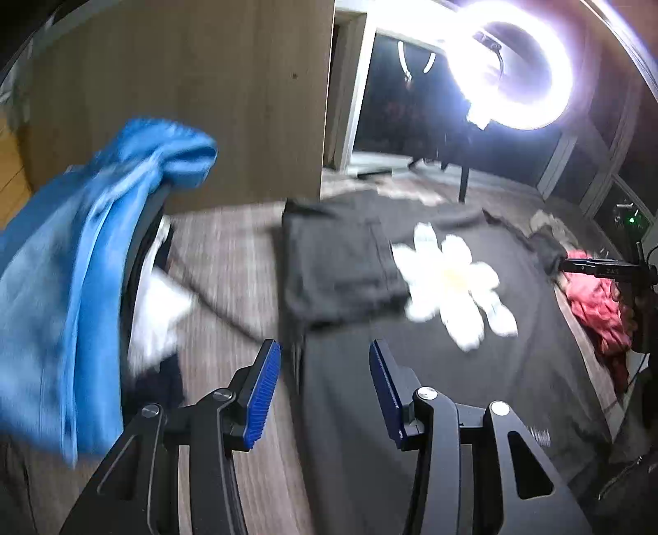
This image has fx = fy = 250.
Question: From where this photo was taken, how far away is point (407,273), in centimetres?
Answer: About 29.5 centimetres from the camera.

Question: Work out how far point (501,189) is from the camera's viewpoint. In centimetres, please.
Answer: Depth: 59.5 centimetres.

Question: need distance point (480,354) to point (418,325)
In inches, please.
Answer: 3.3 inches or so.

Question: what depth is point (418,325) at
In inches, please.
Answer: Depth: 9.6 inches.

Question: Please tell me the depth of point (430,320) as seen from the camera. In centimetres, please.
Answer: 25.0 centimetres.

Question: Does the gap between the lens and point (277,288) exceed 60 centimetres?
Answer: no

